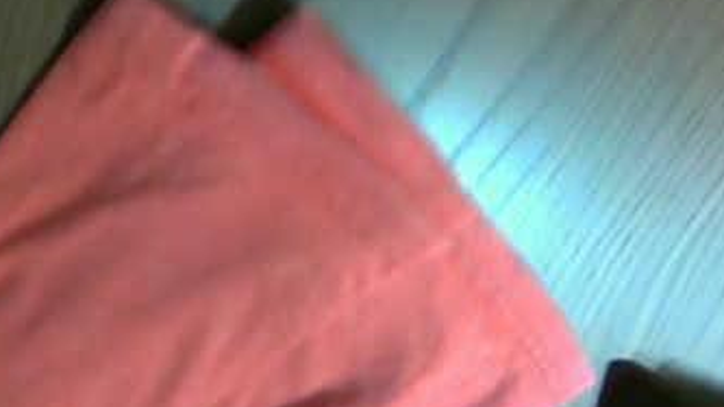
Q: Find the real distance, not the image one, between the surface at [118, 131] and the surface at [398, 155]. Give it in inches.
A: Approximately 3.4 in.
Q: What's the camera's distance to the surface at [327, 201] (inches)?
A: Approximately 8.7 in.
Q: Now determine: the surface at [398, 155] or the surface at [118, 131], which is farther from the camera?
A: The surface at [398, 155].
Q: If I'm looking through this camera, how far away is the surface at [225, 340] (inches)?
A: Approximately 9.2 in.
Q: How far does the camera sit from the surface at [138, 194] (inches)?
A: Approximately 7.9 in.
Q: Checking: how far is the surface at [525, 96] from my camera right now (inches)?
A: Approximately 9.0 in.
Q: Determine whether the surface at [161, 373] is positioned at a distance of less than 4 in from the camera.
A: No.
